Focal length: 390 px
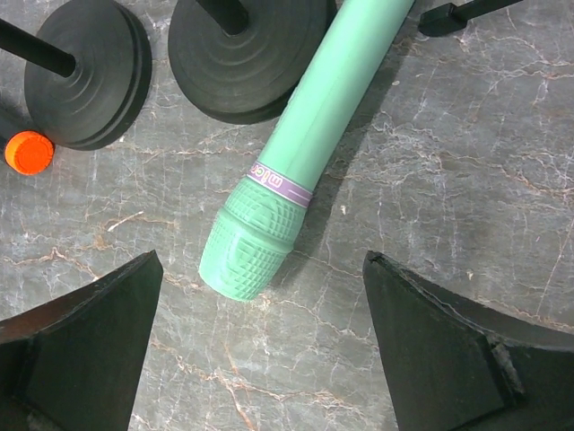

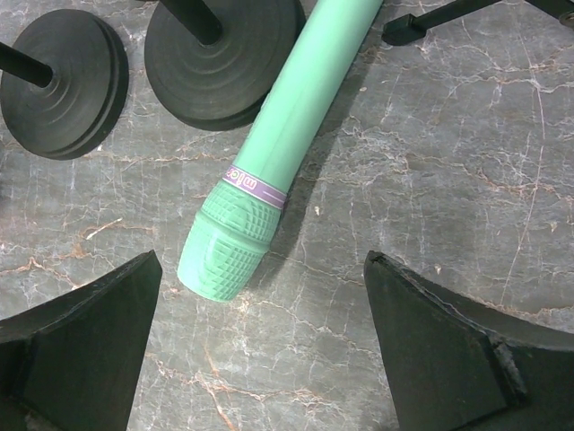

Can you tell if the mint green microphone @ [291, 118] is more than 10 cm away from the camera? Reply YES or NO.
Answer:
YES
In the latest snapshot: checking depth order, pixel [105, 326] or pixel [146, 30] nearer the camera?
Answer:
pixel [105, 326]
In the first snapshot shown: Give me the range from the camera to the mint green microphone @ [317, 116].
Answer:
19.5 cm
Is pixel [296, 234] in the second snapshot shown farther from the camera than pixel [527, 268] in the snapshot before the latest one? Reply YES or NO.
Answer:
YES
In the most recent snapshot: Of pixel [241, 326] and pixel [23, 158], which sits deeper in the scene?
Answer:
pixel [23, 158]
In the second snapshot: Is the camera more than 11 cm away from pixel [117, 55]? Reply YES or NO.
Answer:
YES
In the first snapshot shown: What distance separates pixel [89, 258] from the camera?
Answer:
28.0 cm
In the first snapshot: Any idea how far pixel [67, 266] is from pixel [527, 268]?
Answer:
30.0 cm
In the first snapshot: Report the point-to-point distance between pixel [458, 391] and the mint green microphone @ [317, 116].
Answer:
14.4 cm
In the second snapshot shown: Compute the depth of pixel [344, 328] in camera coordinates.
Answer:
22.1 cm
